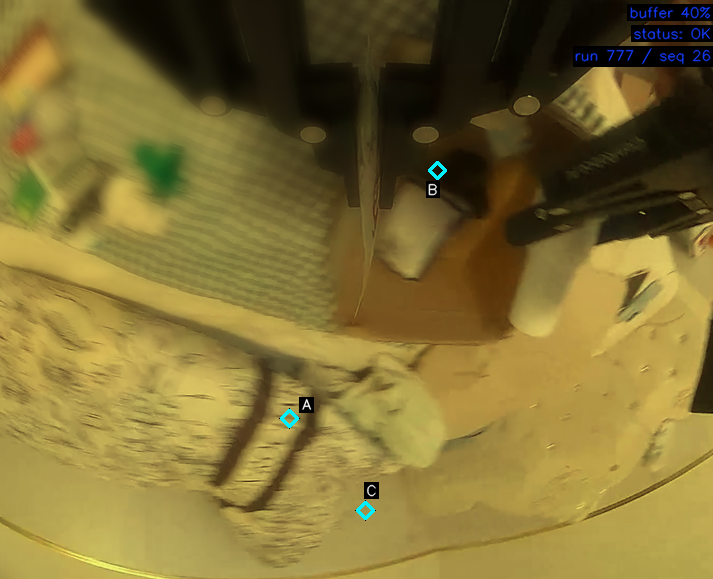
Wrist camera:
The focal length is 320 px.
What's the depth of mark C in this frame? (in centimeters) 128.1 centimetres
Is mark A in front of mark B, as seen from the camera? No
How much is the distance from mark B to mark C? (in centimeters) 150.7 centimetres
